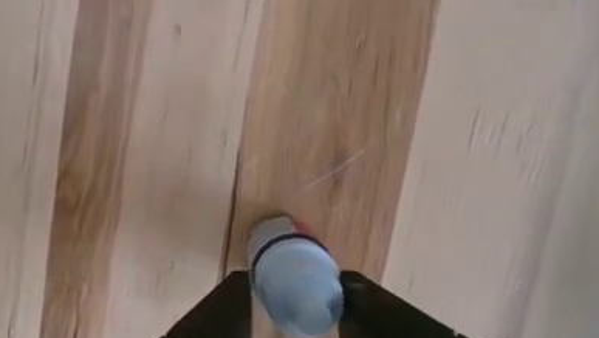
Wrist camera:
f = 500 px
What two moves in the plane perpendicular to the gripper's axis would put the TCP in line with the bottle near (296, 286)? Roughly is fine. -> left: 0.00 m, then up: 0.01 m
